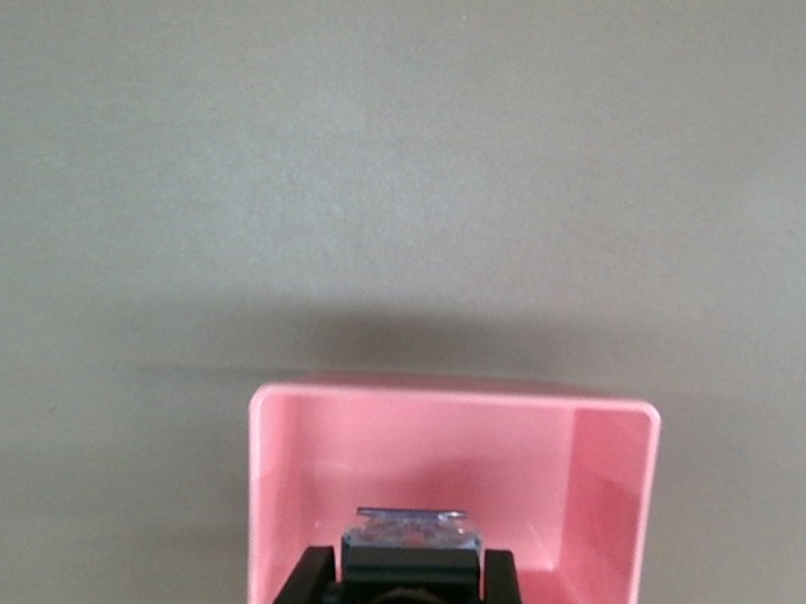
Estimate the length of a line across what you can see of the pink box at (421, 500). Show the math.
Real size ≈ 14.5 cm
Opposite edges: (251, 479), (644, 529)
Apparent size = √((644 − 251)² + (529 − 479)²) = 396 px
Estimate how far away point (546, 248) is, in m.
0.284
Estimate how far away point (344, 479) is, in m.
0.284
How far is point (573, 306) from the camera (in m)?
0.289
